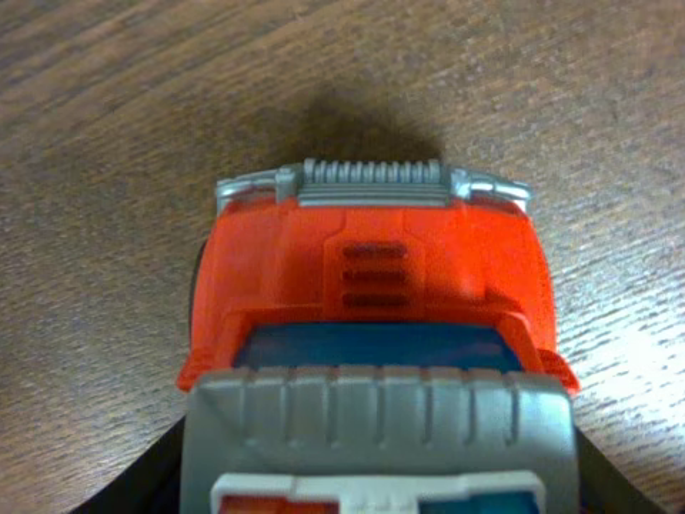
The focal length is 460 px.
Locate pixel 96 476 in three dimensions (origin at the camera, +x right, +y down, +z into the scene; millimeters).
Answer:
(-35, 31, 65)

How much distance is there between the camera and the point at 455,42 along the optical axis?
9.9 cm

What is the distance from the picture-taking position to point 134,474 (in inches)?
2.95

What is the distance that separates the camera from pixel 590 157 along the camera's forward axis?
10.3 cm

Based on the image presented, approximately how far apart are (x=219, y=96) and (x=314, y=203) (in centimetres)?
4.3

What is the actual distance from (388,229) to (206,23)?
0.06 m

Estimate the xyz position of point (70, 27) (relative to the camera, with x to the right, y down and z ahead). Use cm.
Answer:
(-5.9, -5.0, 10.1)

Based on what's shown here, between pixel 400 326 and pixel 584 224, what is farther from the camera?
pixel 584 224

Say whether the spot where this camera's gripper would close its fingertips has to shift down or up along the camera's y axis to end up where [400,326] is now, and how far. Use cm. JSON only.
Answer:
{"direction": "up", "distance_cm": 2.4}

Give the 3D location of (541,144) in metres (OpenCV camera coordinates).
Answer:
(0.045, -0.025, 0.103)

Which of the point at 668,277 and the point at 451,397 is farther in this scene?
the point at 668,277

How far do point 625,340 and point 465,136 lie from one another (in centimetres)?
6.4

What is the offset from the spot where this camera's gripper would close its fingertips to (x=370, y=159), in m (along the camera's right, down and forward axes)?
(0.005, -0.057, 0.010)

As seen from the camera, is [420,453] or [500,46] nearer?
[420,453]

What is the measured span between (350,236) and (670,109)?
8.2 centimetres

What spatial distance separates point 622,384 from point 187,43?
0.13 meters

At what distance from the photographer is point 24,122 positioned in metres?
0.10

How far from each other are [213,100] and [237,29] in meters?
0.02

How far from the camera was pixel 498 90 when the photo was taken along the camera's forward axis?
0.10 metres

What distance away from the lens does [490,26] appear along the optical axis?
99 millimetres

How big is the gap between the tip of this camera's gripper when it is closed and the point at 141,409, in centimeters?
5.8

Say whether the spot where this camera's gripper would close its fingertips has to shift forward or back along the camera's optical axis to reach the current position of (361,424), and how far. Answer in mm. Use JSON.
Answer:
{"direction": "back", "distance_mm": 37}

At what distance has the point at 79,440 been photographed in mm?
121

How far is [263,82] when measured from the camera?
10.2 cm

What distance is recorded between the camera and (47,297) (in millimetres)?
113
